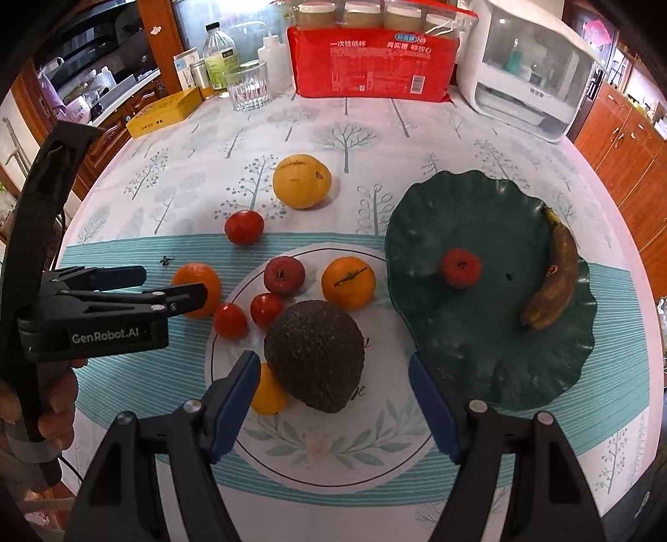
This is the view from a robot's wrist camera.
**Taking the avocado as reference, does the green leaf plate near (480, 367) lie to the right or left of it in the picture?**
Right

**Depth from the camera, the avocado as reference: is the ribbed tumbler farther or closer?**
Farther

**Hey, can you tell me if the avocado is wider than 0.08 m?**
No

**The ribbed tumbler is the destination. Which way should the green leaf plate near (480, 367) be pushed: left or right?**
Left

**Judging by depth from the camera, is the green leaf plate near (480, 367) closer or farther than the ribbed tumbler?**
Closer

**Answer up or down. In the frame, which way is the avocado from the ribbed tumbler?**
Down

